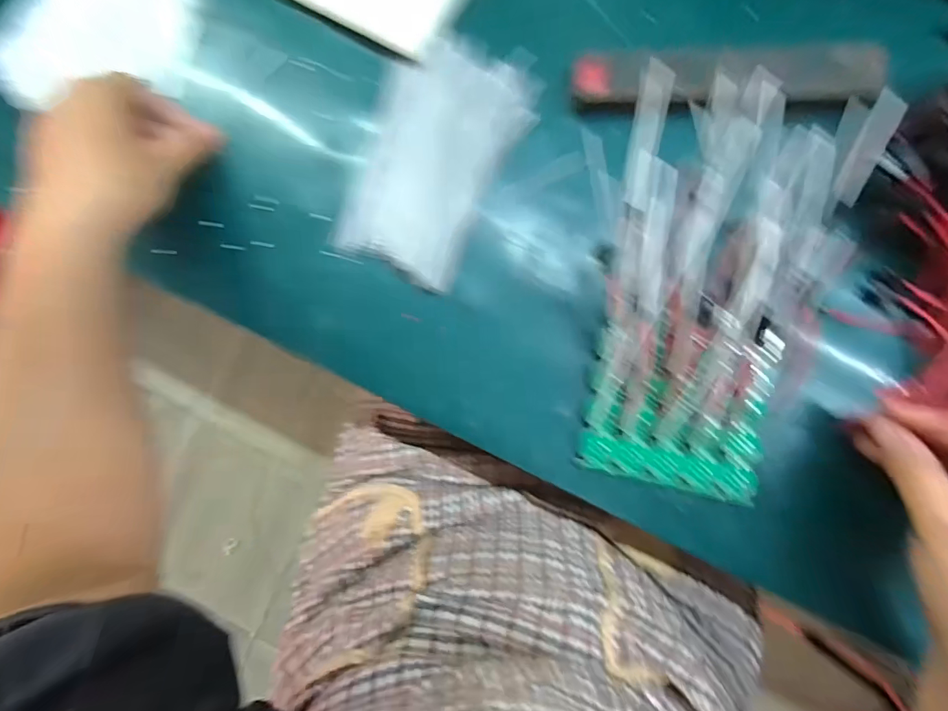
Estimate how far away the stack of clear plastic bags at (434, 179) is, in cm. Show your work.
Edges: (464, 40), (357, 253)
True size: about 16.5 cm
Size in the image = sqrt((464 - 357)^2 + (253 - 40)^2) = 238 px
Focal length: about 420 px
Distance = focal length * true size / size in the image = 420 * 16.5 / 238 = 29.1 cm
